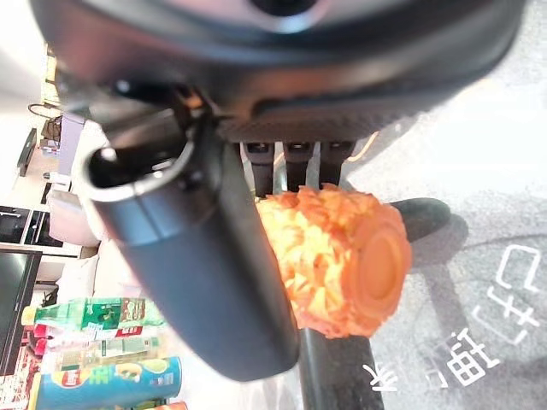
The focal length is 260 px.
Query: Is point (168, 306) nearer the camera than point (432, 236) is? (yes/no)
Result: yes
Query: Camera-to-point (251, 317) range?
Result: 7.9 centimeters
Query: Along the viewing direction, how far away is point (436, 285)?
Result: 18.3 centimeters
